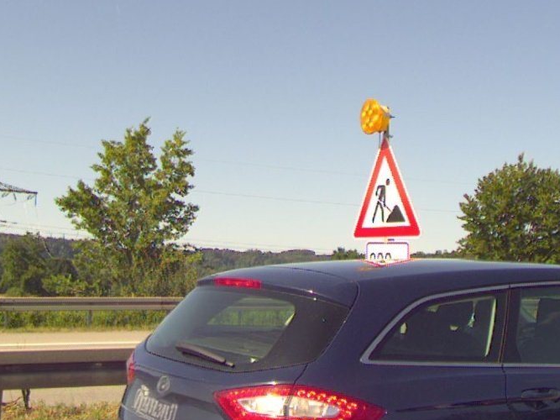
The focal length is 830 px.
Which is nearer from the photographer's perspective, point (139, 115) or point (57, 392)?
point (57, 392)

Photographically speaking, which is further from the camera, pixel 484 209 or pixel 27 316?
pixel 484 209

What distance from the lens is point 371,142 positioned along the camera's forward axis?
916 cm

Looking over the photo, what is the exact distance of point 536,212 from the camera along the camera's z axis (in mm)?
39628

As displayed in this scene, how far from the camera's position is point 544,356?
144 inches

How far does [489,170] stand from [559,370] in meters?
38.3

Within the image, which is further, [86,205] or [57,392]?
[86,205]

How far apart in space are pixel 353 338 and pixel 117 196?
2457 cm

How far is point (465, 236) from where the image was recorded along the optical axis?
40052mm

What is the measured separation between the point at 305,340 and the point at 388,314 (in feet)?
1.64

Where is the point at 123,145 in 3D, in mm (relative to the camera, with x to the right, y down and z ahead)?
(-5151, -2023, 26944)

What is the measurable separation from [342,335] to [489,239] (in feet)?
129

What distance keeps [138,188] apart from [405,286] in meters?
22.3

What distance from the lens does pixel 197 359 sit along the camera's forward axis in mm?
3960

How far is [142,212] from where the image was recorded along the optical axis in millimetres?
25492

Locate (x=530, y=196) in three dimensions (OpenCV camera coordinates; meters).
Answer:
(11.94, -0.60, 41.50)

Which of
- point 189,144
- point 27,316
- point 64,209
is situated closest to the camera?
point 27,316

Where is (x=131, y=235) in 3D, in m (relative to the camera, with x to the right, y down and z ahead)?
(-4.77, 0.79, 26.08)

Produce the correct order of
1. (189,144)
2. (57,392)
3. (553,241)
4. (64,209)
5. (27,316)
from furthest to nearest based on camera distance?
(553,241) → (189,144) → (64,209) → (27,316) → (57,392)

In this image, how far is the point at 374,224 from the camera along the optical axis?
9.00 meters

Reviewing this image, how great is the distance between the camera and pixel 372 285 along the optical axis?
3.43 metres

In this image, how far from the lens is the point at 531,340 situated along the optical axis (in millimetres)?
4464

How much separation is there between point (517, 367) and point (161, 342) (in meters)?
1.53
